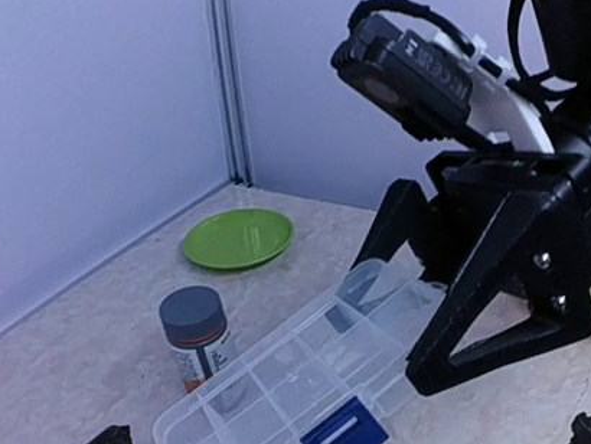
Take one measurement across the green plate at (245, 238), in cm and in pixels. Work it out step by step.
Physical size: about 15.1 cm
Opposite edges: (183, 244), (293, 234)
Size in pixels = sqrt((293 - 183)^2 + (244 - 234)^2) = 110 px
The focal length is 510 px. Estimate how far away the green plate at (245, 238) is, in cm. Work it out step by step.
Distance from the camera = focal length * physical size / size in pixels = 510 * 15.1 / 110 = 70.0 cm
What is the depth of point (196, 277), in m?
0.61
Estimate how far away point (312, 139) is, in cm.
85.1
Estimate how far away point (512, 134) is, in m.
0.21
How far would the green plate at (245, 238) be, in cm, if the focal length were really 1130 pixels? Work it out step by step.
Distance from the camera = focal length * physical size / size in pixels = 1130 * 15.1 / 110 = 155.1 cm
